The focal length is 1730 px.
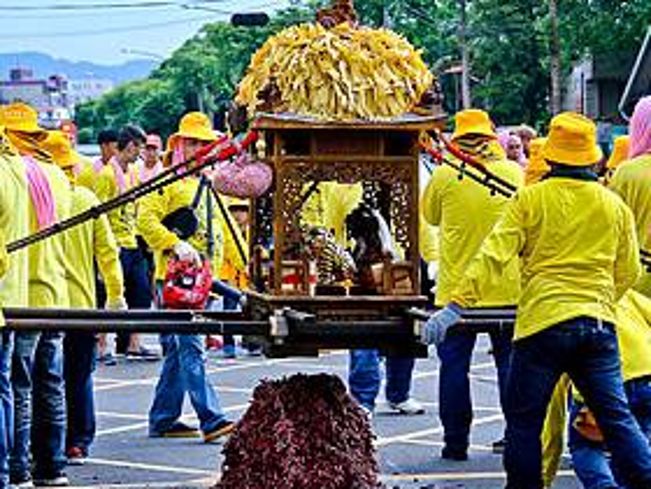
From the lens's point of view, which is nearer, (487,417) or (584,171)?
(584,171)

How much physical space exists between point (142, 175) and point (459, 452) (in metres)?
6.51

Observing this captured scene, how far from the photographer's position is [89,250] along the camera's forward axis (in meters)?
10.1

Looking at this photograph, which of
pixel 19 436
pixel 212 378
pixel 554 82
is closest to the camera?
pixel 19 436

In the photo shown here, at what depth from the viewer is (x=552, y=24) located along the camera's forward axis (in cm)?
4201

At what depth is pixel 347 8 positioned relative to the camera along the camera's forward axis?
885cm

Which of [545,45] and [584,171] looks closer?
[584,171]

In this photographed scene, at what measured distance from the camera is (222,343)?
1763 cm

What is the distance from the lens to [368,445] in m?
8.95

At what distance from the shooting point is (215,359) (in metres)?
16.5

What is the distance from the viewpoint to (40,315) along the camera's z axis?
27.2ft

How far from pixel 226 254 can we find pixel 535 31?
3466 cm

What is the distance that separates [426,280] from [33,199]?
317 centimetres

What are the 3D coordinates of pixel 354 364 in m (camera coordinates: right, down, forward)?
(0.19, 0.77, 11.25)

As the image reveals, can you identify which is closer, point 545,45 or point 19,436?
point 19,436

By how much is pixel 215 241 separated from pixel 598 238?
256 inches

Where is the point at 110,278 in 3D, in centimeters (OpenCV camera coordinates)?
(-131, 21, 1052)

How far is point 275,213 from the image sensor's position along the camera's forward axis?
826 centimetres

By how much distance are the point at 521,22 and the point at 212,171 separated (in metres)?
39.7

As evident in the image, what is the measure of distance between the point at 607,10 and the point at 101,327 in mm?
37261

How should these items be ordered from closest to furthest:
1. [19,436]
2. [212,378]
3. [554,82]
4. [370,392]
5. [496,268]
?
[496,268]
[19,436]
[370,392]
[212,378]
[554,82]

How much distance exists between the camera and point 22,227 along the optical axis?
29.4 ft

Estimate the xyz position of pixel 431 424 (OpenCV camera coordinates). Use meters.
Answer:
(0.72, 1.23, 11.90)
